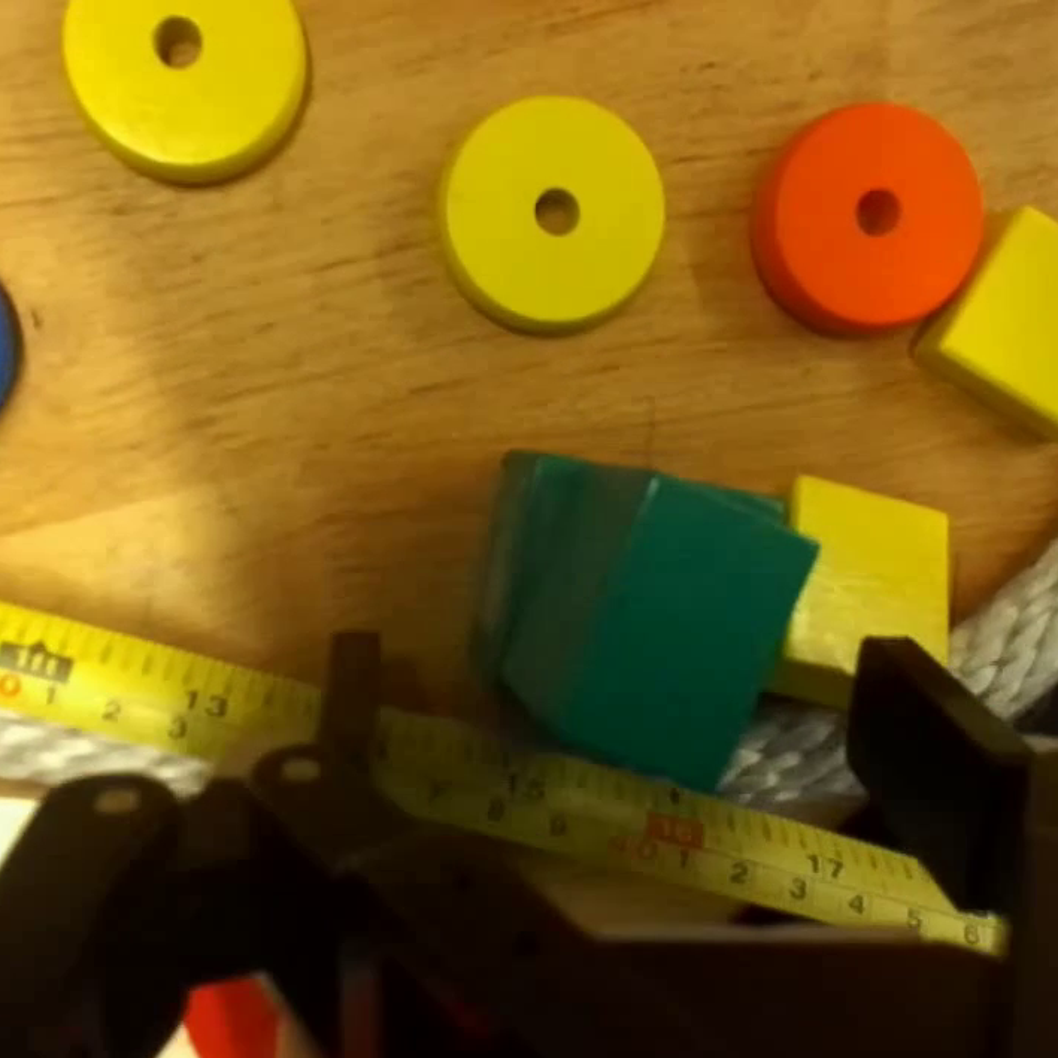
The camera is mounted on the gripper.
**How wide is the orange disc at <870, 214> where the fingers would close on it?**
1.4 in

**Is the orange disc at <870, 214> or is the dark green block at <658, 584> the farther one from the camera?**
The orange disc

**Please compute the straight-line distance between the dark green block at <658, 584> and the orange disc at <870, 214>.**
3.5 in

